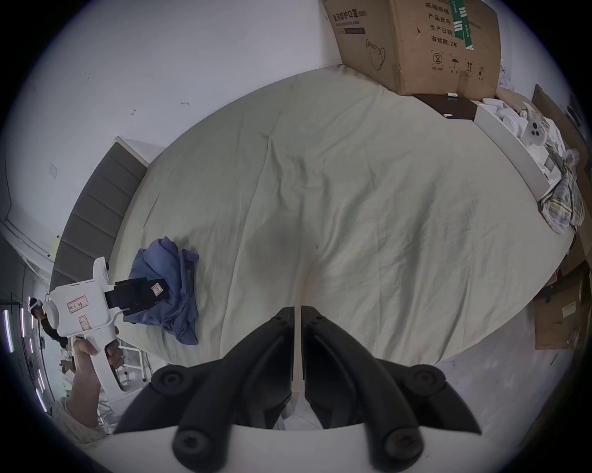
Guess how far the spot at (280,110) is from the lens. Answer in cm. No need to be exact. Around 48 cm.
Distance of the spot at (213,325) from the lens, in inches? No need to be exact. 10 in.
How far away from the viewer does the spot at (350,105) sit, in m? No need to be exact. Depth: 0.38 m.
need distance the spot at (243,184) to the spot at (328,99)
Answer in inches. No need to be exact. Around 15 in.
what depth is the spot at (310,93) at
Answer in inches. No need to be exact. I'd estimate 19 in.
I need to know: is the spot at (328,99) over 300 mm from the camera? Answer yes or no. Yes.
